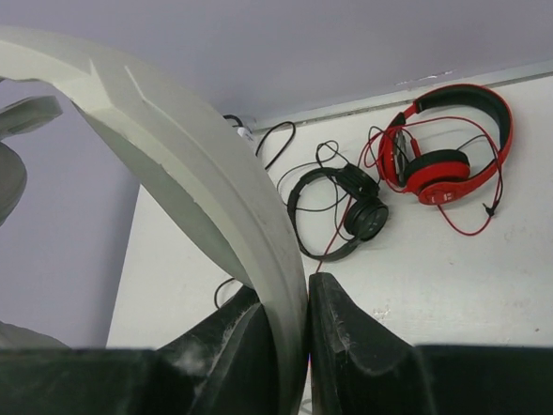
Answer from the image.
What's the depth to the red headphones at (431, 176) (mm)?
545 millimeters
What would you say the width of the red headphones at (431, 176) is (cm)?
19.2 centimeters
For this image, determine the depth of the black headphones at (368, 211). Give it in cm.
59.1 centimeters
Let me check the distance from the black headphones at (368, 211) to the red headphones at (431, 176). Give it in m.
0.101 meters
